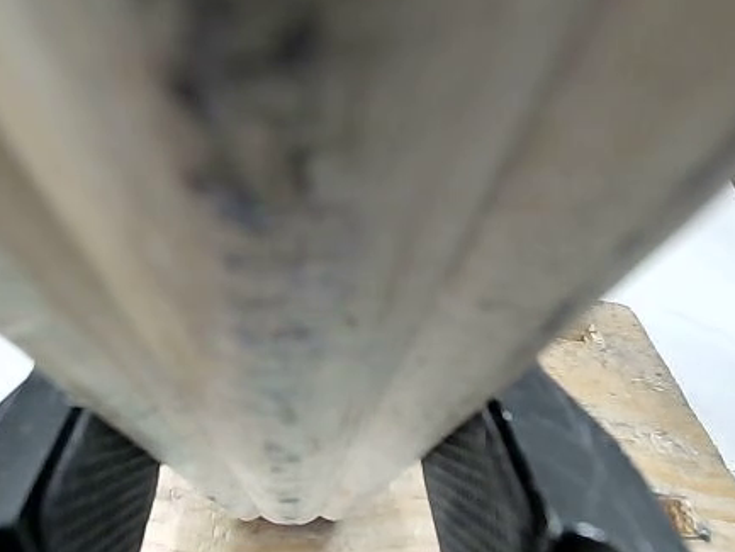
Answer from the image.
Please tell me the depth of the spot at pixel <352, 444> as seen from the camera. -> 71 mm
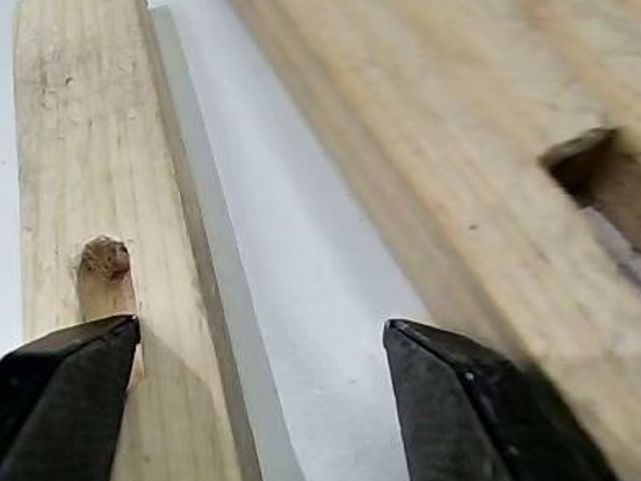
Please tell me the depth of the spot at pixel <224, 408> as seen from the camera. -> 84 mm
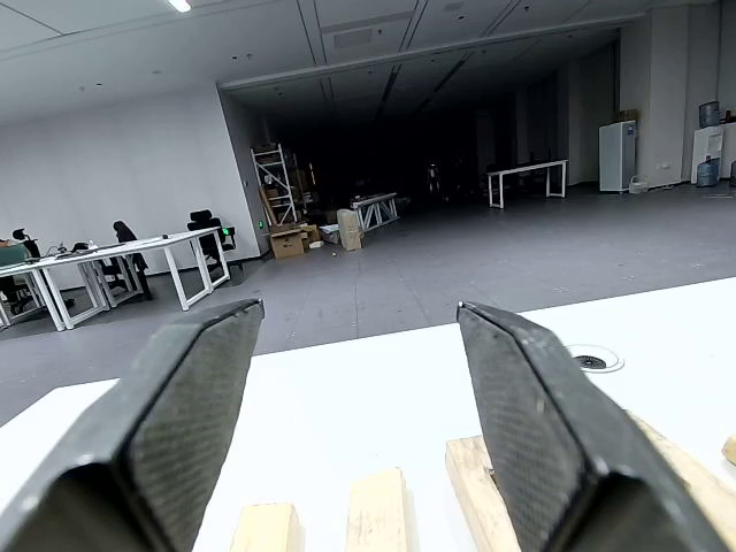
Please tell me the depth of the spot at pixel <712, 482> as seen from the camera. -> 188 mm
